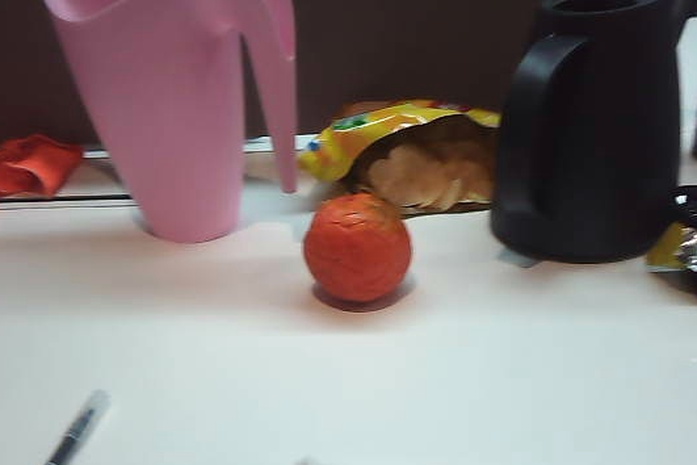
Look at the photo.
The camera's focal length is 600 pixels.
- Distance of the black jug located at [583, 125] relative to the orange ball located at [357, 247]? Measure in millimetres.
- 165 millimetres
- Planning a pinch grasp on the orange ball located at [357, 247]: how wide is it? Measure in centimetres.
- 7.2 centimetres
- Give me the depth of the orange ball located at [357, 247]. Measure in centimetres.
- 37.4 centimetres
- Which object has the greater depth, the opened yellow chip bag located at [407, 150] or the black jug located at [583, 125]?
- the opened yellow chip bag
